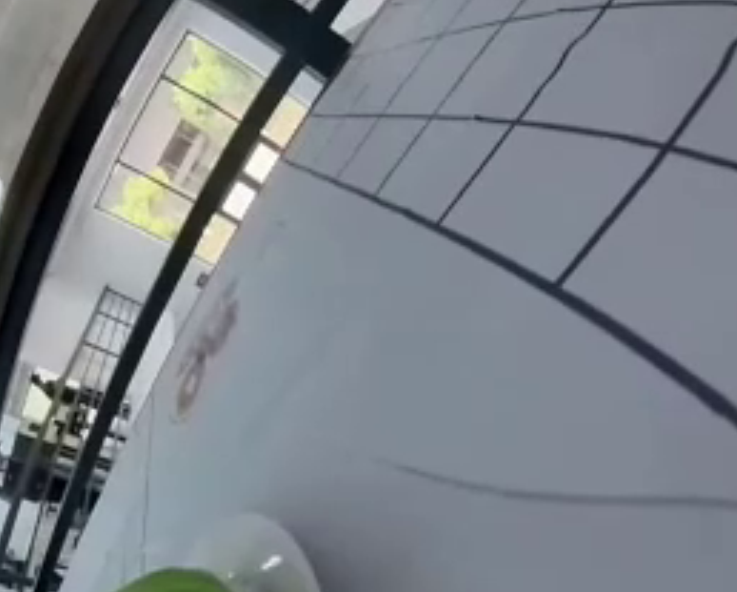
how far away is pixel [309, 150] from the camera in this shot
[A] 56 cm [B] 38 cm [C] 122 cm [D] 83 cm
[B] 38 cm
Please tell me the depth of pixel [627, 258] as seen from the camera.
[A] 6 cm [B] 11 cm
[B] 11 cm
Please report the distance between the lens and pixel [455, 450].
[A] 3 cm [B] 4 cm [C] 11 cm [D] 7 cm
[C] 11 cm
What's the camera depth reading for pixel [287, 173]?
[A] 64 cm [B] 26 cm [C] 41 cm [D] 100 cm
[C] 41 cm
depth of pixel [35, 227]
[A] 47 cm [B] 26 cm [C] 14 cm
[A] 47 cm
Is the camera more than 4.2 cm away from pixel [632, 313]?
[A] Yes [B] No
[A] Yes
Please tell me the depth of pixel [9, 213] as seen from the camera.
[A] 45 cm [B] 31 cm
[A] 45 cm
